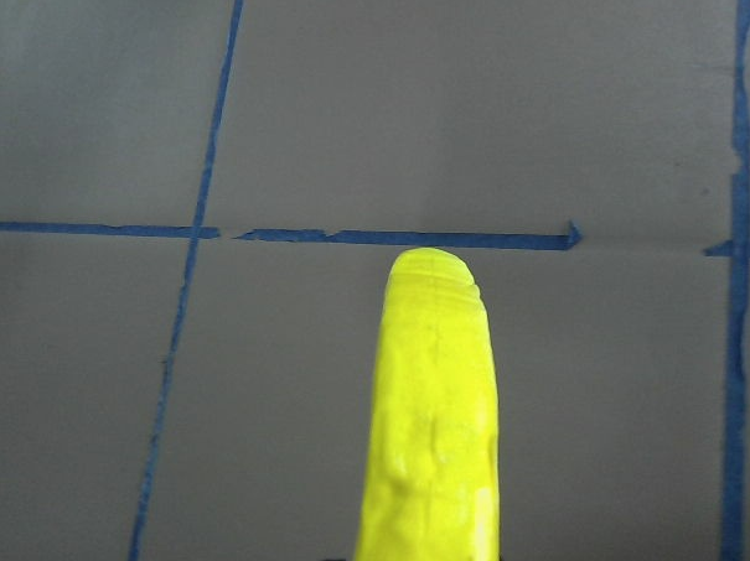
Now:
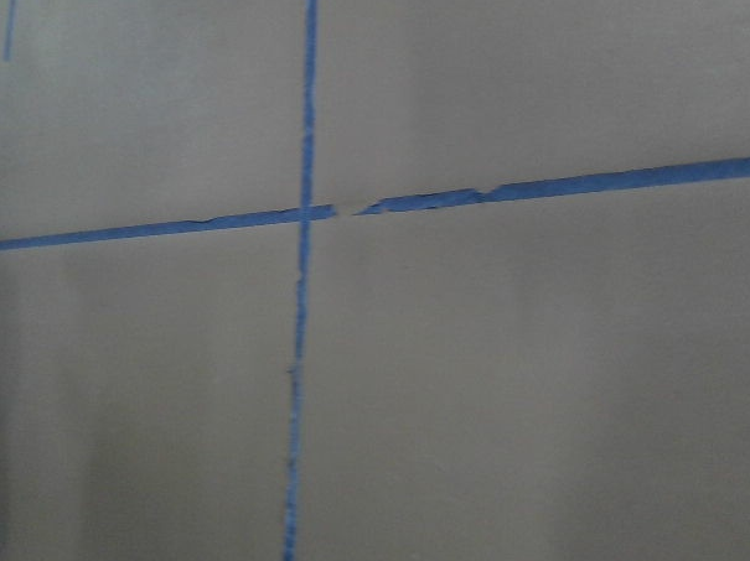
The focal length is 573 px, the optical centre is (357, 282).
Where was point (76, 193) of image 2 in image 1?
[13, 188]
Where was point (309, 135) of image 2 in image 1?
[208, 168]
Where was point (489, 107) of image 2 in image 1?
[343, 167]
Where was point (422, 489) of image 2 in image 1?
[249, 467]
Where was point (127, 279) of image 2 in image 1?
[44, 268]
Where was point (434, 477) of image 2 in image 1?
[259, 458]
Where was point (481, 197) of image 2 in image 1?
[326, 238]
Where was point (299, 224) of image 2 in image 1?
[189, 240]
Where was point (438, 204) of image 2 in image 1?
[295, 239]
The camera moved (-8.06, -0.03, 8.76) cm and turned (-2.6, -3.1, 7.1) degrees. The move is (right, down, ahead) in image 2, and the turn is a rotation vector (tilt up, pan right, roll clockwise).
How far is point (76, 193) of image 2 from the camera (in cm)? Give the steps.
Match in image 1: (13, 188)
Lens distortion: small
With the camera's turn undone = (13, 188) rotated by (2.6, 3.1, -7.1) degrees = (41, 205)
Disparity in x = 41 - 76 = -35 px
Pixels from centre = 41 - 357 = -316 px
Depth = (focal length × move right - pixels from centre × move ahead) / disparity = (573 × (-8.06) - (-316) × 8.76) / (-35) = (-4618.38 - (-2768.16)) / (-35) = -1850.22 / (-35) = 52.9 cm
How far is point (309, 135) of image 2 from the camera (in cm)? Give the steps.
Match in image 1: (208, 168)
Lens distortion: small
With the camera's turn undone = (208, 168) rotated by (2.6, 3.1, -7.1) degrees = (225, 160)
Disparity in x = 225 - 309 = -84 px
Pixels from centre = 225 - 357 = -132 px
Depth = (focal length × move right - pixels from centre × move ahead) / disparity = (573 × (-8.06) - (-132) × 8.76) / (-84) = (-4618.38 - (-1156.32)) / (-84) = -3462.06 / (-84) = 41.2 cm
